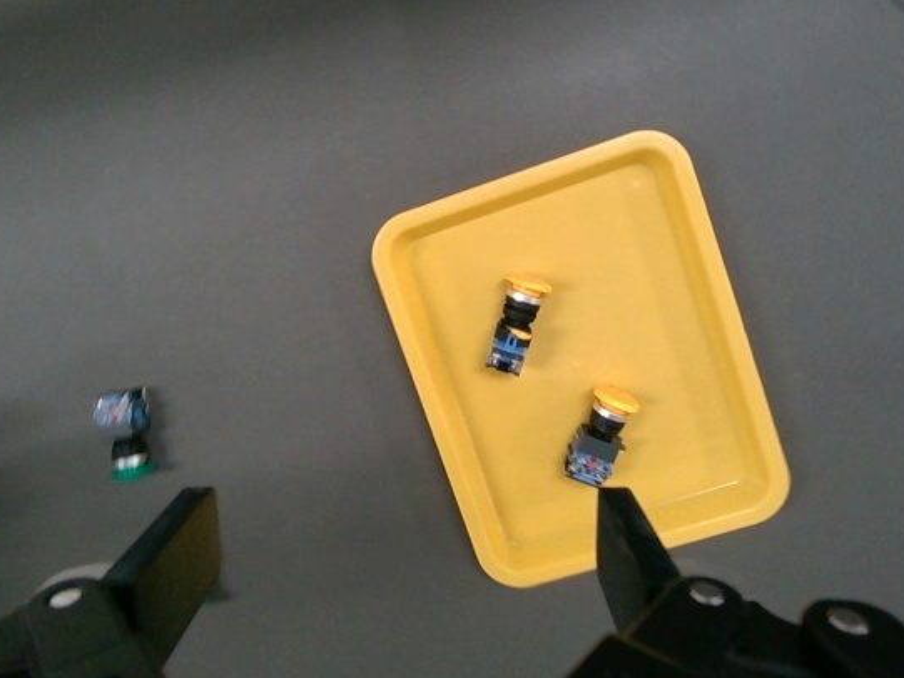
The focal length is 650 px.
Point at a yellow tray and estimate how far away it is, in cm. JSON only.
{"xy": [605, 221], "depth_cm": 53.8}
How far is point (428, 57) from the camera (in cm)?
53.8
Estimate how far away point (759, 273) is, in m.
0.531
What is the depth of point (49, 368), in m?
0.599
